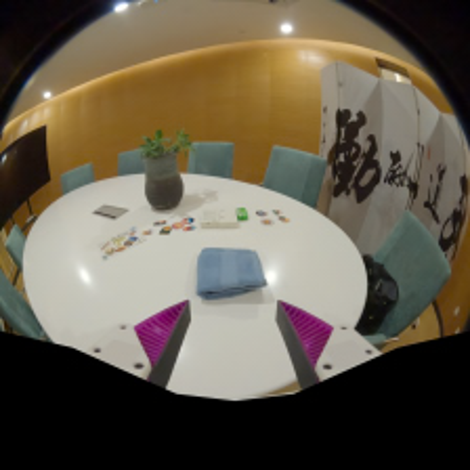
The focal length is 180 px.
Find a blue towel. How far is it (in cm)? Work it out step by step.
Position in the image: (231, 271)
Opposite edges: (198, 273), (263, 273)
Size in pixels = 263 - 198 = 65 px
Physical size ≈ 17.1 cm
Depth = focal length * physical size / size in pixels = 180 * 17.1 / 65 = 47.4 cm
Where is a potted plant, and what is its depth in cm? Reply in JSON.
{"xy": [164, 175], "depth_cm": 77.8}
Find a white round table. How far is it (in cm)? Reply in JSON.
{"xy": [126, 294], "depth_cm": 45.0}
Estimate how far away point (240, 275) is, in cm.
46.2
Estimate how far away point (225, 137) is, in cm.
269.6
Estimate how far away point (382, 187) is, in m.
1.11
